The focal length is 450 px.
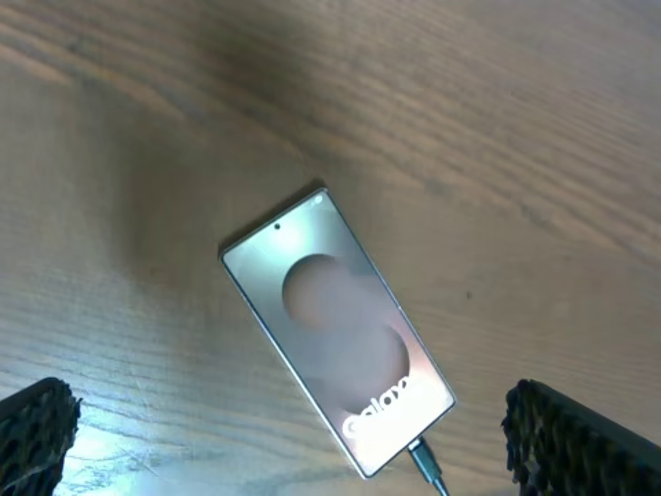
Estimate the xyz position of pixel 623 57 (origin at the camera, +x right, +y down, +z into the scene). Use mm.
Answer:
(241, -158, 388)

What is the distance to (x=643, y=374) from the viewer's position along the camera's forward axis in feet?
1.196

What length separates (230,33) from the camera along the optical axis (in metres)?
0.269

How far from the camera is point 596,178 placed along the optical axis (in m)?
0.365

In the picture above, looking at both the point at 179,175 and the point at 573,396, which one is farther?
the point at 573,396

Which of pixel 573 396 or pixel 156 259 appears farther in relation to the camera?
pixel 573 396

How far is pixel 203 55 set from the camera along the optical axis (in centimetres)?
26.1

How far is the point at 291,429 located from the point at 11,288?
171 millimetres

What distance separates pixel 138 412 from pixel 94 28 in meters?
0.215

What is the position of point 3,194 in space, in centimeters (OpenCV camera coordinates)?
(-17.0, -2.8, 21.7)

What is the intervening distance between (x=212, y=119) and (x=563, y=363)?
29.7 centimetres

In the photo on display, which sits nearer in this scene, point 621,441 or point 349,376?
point 621,441

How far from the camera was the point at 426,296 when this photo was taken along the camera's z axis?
0.988 ft

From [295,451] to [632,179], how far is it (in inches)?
13.29

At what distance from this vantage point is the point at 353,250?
274 mm

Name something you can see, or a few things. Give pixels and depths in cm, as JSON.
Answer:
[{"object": "phone", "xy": [339, 331], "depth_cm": 26.7}]

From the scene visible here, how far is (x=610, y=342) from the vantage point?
35.5 centimetres

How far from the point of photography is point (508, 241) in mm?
329
